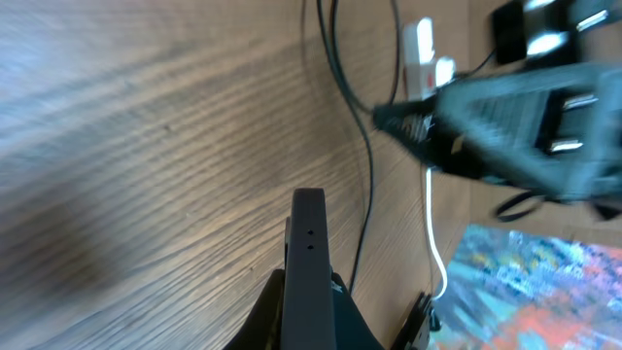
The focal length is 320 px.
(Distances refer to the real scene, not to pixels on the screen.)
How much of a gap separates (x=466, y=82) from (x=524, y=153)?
0.045 m

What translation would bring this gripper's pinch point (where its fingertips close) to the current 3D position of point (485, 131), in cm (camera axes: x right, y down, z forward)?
(8.7, -5.5, 6.0)

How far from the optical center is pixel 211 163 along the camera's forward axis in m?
0.224

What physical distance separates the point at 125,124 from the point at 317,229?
14.1 centimetres

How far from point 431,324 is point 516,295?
20.89 inches

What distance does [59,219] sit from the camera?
0.157 meters

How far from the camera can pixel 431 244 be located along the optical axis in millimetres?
618

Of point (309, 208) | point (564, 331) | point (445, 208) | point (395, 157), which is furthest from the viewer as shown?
point (564, 331)

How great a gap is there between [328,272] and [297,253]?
1.1 cm

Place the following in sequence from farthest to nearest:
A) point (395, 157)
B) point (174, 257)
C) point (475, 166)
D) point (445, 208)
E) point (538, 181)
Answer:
point (445, 208), point (395, 157), point (475, 166), point (174, 257), point (538, 181)

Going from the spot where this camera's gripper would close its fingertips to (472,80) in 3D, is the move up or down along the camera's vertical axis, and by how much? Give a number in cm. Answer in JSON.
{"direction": "up", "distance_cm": 8.1}

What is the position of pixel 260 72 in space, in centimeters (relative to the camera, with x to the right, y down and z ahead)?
(-4.1, -8.3, 25.3)

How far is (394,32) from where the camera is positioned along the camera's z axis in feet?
1.432

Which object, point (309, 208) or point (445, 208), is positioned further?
point (445, 208)

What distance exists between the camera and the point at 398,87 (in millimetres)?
461

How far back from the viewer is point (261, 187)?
0.865 feet

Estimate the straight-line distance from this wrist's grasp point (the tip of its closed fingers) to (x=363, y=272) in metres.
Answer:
0.347

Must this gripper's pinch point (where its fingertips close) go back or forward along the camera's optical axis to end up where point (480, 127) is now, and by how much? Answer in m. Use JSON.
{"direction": "forward", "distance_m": 0.060}

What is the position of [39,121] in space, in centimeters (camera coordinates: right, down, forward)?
(-12.9, -2.6, 14.8)

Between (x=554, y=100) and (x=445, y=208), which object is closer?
(x=554, y=100)

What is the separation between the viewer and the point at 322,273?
82 millimetres

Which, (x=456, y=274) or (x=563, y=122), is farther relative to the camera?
(x=456, y=274)

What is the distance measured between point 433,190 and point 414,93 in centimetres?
23.0

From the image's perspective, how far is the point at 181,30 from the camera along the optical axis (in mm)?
199

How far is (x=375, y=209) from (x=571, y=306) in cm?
83.1

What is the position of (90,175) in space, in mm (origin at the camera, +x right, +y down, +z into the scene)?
(-117, 0, 166)

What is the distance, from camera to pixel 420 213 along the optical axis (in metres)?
0.578
